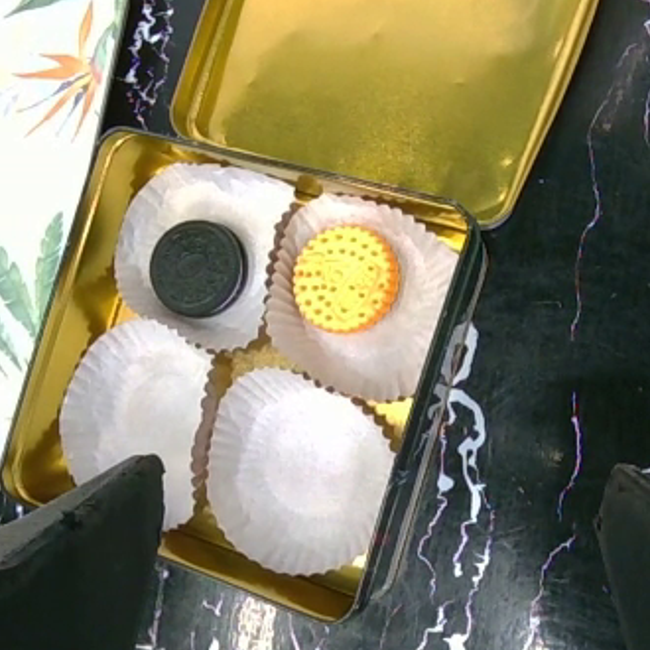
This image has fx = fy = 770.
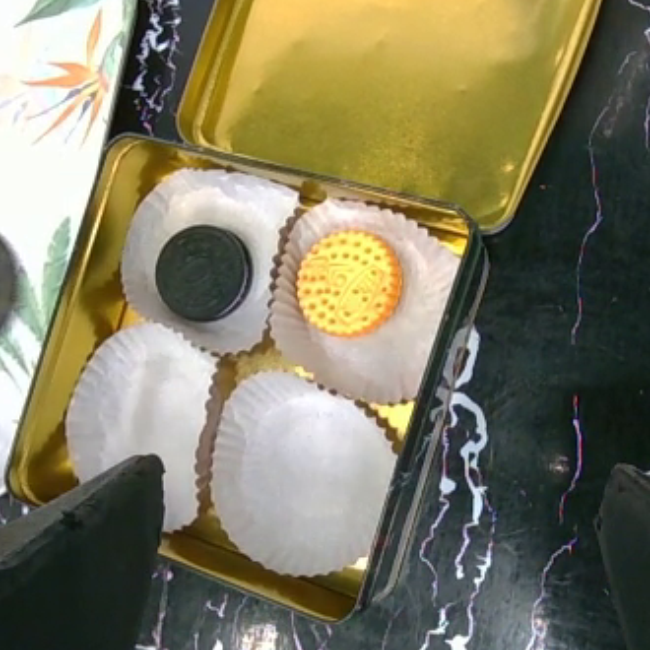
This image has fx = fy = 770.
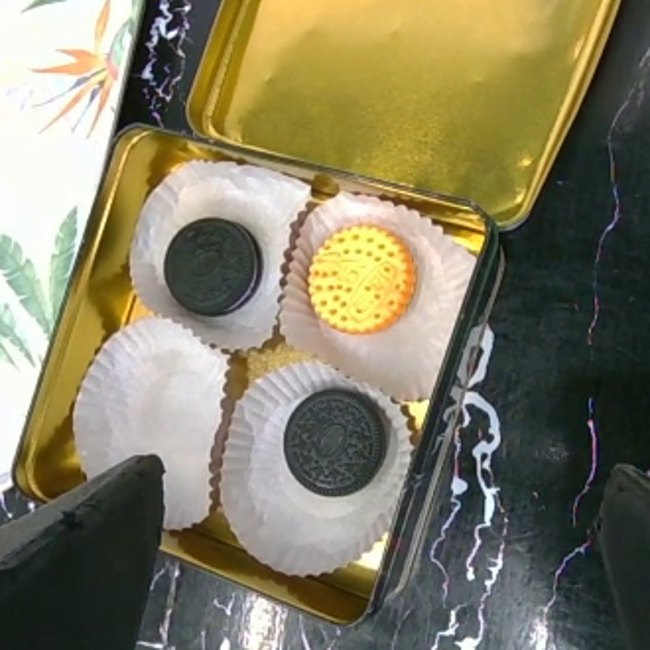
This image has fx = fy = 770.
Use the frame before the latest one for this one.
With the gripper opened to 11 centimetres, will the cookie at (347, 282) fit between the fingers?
yes
